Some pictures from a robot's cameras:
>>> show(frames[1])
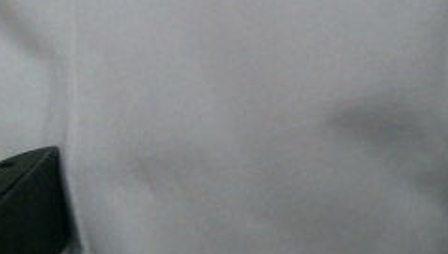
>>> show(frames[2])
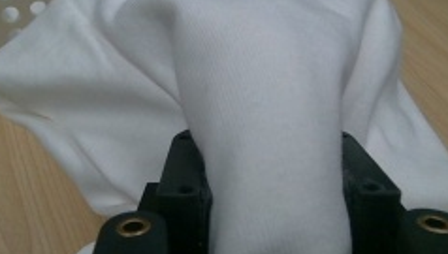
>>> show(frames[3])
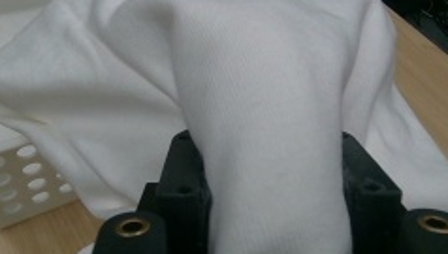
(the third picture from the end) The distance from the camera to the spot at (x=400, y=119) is 3.5 inches.
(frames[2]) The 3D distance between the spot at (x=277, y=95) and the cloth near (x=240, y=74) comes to 0.3 inches.
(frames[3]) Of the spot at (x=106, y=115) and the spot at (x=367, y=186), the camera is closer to the spot at (x=367, y=186).
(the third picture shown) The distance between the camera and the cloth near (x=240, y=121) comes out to 3.1 inches.
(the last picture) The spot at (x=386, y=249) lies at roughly 2.9 inches from the camera.
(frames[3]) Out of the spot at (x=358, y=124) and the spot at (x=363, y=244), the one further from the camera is the spot at (x=358, y=124).
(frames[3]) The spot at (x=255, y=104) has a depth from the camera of 3.1 inches.
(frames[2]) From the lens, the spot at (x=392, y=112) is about 5.0 inches away.
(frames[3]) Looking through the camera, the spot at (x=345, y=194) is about 3.1 inches away.
